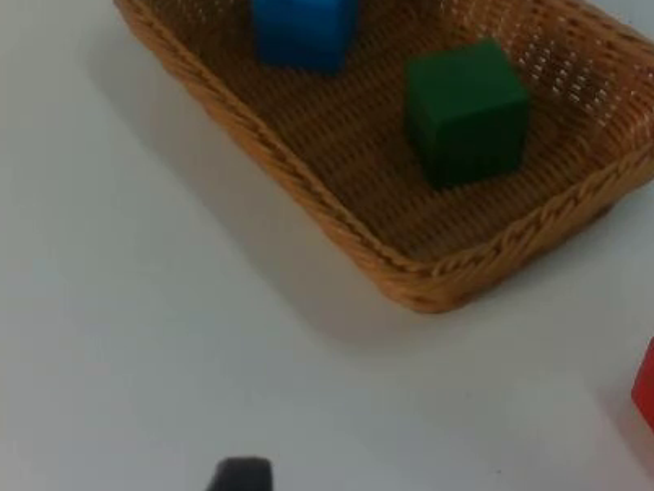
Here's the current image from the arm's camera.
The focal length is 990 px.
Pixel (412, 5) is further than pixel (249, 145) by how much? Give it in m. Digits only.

0.135

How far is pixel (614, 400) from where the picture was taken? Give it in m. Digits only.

0.449

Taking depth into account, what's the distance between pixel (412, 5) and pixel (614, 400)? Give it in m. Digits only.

0.282

